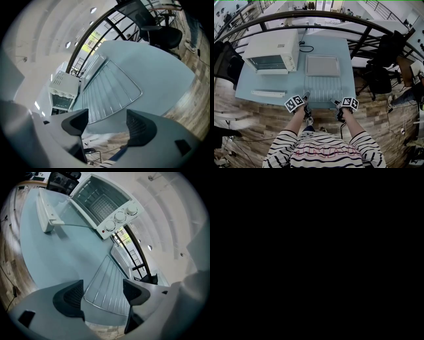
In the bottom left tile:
Camera-to-rack seen at [108, 286] range?
Answer:
16.2 cm
Check if the surface at [128, 217] is closer to camera than the surface at [114, 254]. (Y/N)
Answer:
Y
distance camera the surface at [86, 231]
Answer:
21.3 cm
I want to know how far the surface at [128, 217] is from the rack seen at [108, 286].
Answer:
29.7 cm
How far does the camera sit from the surface at [89, 243]?
Answer:
19.3 cm
how far away is the surface at [91, 298] from the camera in this shot
Answer:
10.0 cm
